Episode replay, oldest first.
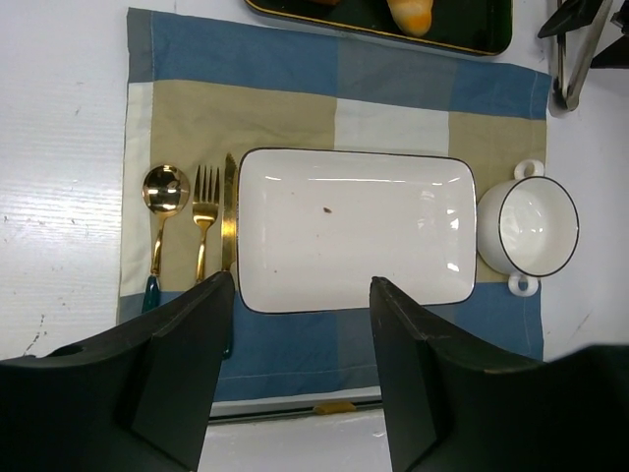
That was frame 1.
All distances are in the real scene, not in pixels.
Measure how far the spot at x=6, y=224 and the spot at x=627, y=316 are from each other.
~70.9 cm

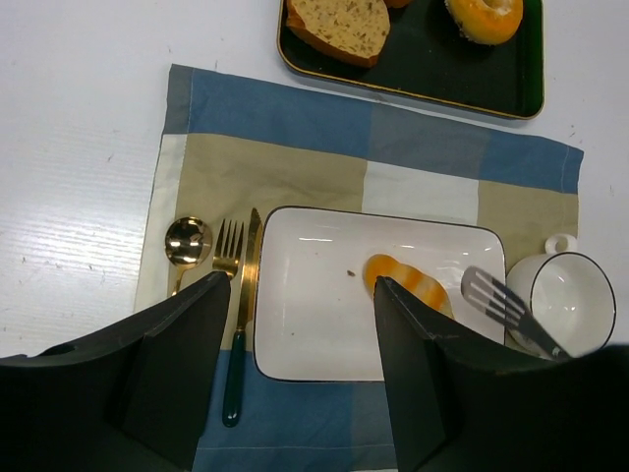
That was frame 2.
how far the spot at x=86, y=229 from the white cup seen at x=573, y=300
~49.8 cm

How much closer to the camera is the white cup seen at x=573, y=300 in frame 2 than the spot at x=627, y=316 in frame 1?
8.3 cm

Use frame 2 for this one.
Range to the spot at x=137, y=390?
~7.7 cm

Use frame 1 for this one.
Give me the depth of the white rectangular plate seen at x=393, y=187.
~40.5 cm

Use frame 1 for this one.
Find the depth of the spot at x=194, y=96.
~35.5 cm

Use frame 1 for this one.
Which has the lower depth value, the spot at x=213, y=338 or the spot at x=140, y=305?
the spot at x=213, y=338

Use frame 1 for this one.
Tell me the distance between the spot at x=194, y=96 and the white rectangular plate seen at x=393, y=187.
~21.5 cm

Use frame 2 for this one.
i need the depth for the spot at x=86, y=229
~33.2 cm

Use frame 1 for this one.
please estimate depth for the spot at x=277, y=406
~38.3 cm

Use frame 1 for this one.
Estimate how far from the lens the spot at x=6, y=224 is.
~32.5 cm

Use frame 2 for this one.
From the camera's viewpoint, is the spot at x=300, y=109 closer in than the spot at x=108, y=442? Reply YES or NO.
NO

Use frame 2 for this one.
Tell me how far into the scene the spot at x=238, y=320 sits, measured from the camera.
~35.0 cm

